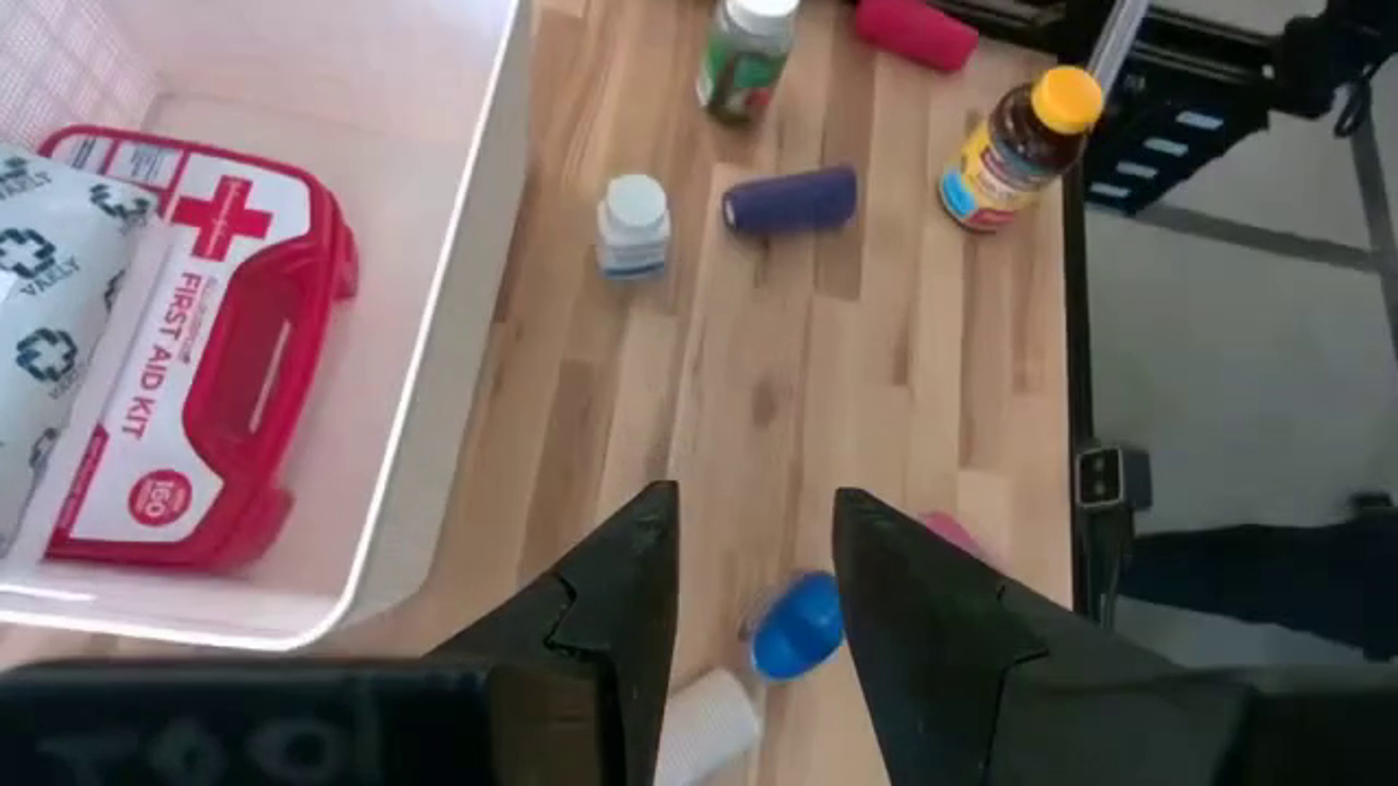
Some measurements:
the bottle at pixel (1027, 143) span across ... 7 cm.
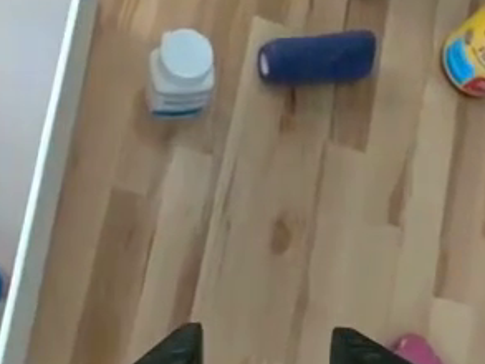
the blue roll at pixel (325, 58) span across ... 4 cm.
